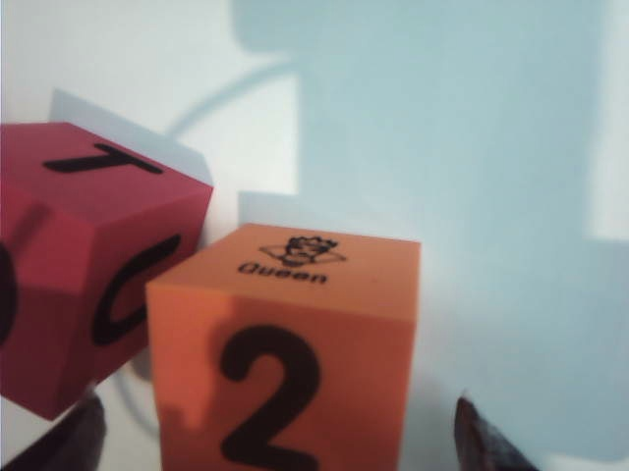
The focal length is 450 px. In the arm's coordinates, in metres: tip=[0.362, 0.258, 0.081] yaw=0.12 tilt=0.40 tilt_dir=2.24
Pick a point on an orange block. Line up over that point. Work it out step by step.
Orange block: pixel (282, 328)
Where the gripper would land: (278, 407)
Error right in the image ≈ 0.004 m
Error up in the image ≈ 0.021 m
Image right, in the arm's axes = (cos(yaw), sin(yaw)) = (cos(0.12), sin(0.12)) = (0.993, 0.120)
Image up, in the arm's axes = (-sin(yaw), cos(yaw)) = (-0.120, 0.993)
Move = error right × image right + error up × image up = 0.004 × (0.993, 0.120) + 0.021 × (-0.120, 0.993) = (0.001, 0.021) m
Target = tip + move = (0.362, 0.258) + (0.001, 0.021) = (0.363, 0.279) m
Distance to move = √(0.001² + 0.021²) = 0.021 m
Lined up to begin with (within 0.02 m)? 0.021 ≥ 0.02, so no
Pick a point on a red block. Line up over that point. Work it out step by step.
Red block: pixel (99, 218)
Where the gripper would land: (278, 407)
Error right in the image ≈ -0.037 m
Error up in the image ≈ 0.040 m
Image right, in the arm's axes = (cos(yaw), sin(yaw)) = (cos(0.12), sin(0.12)) = (0.993, 0.120)
Image up, in the arm's axes = (-sin(yaw), cos(yaw)) = (-0.120, 0.993)
Move = error right × image right + error up × image up = -0.037 × (0.993, 0.120) + 0.040 × (-0.120, 0.993) = (-0.042, 0.035) m
Target = tip + move = (0.362, 0.258) + (-0.042, 0.035) = (0.320, 0.293) m
Distance to move = √((-0.042)² + 0.035²) = 0.055 m
Lined up to begin with (within 0.02 m)? 0.055 ≥ 0.02, so no
